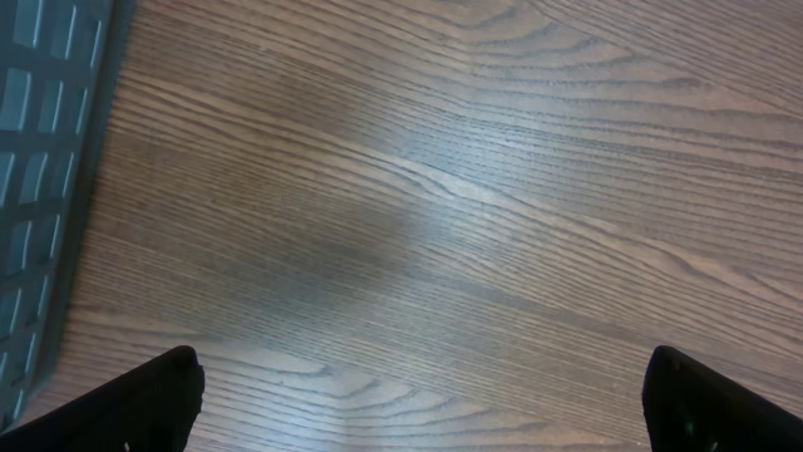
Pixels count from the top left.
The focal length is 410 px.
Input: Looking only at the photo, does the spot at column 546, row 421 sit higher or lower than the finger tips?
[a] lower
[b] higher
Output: a
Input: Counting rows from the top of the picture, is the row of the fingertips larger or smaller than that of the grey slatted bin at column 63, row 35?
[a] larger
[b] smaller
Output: a
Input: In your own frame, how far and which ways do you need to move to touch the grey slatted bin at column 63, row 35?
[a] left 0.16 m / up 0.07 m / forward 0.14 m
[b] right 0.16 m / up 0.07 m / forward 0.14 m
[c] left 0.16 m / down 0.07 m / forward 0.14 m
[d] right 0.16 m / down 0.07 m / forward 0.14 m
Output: a
